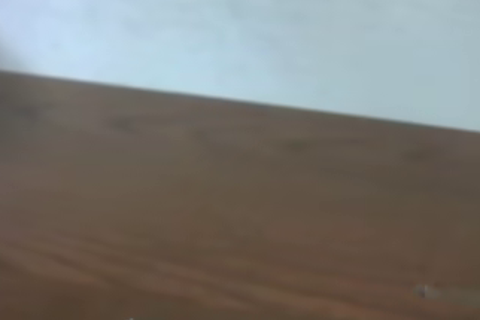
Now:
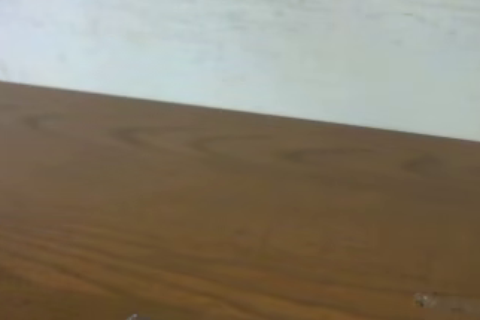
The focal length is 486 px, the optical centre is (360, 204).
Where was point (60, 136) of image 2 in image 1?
[58, 125]
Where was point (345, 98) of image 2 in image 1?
[345, 88]
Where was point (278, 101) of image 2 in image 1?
[278, 91]
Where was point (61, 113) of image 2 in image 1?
[60, 103]
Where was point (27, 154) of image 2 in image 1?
[25, 143]
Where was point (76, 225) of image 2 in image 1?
[75, 215]
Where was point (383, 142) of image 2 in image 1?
[384, 132]
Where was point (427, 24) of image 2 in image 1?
[428, 13]
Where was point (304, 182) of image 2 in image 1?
[305, 172]
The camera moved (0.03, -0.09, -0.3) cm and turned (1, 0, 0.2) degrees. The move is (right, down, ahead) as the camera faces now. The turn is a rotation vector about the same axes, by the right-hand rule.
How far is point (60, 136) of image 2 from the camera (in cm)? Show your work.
Match in image 1: (58, 125)
Lens distortion: small
Corrected for the turn = (58, 125) rotated by (-1, 0, -0.2) degrees = (59, 135)
Parallax in x = 59 - 60 = -1 px, too small to triangulate
Depth by eye ≈ 53.0 cm
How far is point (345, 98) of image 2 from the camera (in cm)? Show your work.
Match in image 1: (345, 88)
Lens distortion: small
Corrected for the turn = (345, 88) rotated by (-1, 0, -0.2) degrees = (345, 97)
Parallax in y = 97 - 98 = -1 px, too small to triangulate
Depth by eye ≈ 60.8 cm
